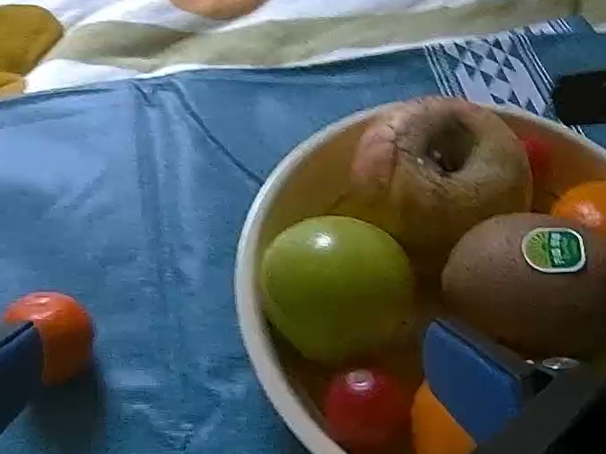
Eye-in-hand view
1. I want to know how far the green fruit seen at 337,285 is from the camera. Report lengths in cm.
Roughly 22.5 centimetres.
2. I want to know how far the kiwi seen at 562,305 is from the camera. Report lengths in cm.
Roughly 19.1 centimetres.
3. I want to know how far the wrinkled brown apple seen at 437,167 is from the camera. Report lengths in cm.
Roughly 24.4 centimetres.
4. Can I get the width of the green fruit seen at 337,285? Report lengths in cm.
It measures about 5.3 centimetres.
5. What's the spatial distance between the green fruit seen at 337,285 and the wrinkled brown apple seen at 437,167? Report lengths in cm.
Around 6.1 centimetres, point to point.
